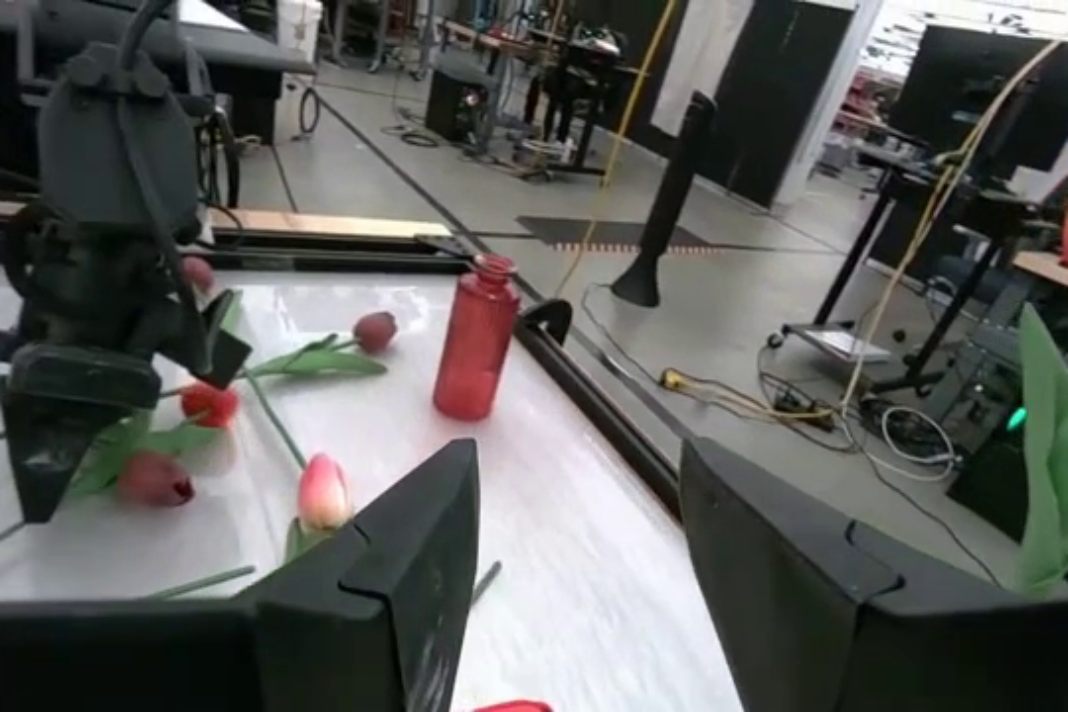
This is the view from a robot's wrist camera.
Operator: If the green leaf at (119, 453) were shoved to the right across the picture, would it head toward the middle or the edge?
Robot: the middle
Operator: To set a cup down as far from the green leaf as possible, which side of the image should it go on, left or right?
Robot: right
